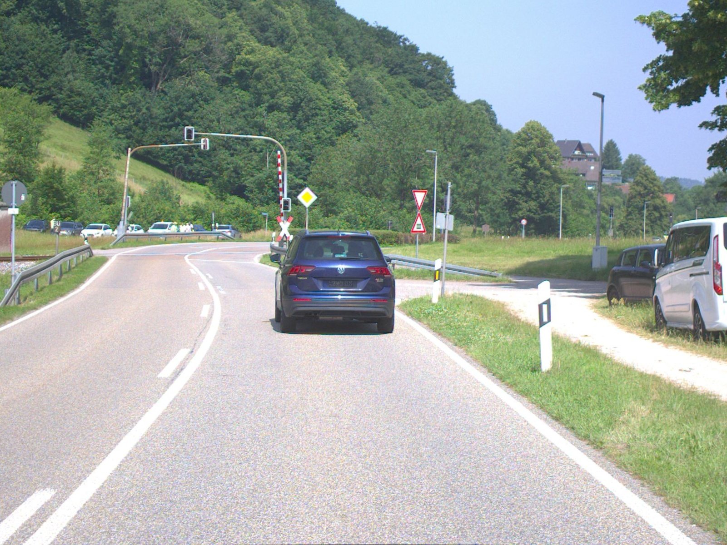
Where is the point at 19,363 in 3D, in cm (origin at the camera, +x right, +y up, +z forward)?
(-425, -112, 1926)

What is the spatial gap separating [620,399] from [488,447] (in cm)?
298

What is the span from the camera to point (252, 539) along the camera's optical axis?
8169 mm

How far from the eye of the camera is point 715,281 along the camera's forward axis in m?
23.5

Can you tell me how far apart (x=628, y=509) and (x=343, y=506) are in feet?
5.44

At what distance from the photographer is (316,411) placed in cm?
1413

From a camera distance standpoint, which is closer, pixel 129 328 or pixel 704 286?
pixel 704 286

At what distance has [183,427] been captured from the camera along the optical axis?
12.9 meters

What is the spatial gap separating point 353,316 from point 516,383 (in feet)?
23.2

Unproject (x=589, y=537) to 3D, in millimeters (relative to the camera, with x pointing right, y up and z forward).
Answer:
(1199, -1393, 8262)

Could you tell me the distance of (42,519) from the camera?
28.3 feet

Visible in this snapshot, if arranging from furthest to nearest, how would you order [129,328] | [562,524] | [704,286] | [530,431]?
1. [129,328]
2. [704,286]
3. [530,431]
4. [562,524]

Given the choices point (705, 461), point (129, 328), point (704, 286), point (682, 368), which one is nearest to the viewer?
point (705, 461)

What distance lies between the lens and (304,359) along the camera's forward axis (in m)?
20.0

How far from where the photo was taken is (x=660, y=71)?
37.7 metres

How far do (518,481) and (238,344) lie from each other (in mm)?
12721

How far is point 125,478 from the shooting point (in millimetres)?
10137

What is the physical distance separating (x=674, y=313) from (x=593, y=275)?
26.7m

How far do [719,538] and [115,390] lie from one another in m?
8.95

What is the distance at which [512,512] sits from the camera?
29.5ft

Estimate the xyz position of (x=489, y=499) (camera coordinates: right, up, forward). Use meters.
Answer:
(0.76, -1.37, 9.43)
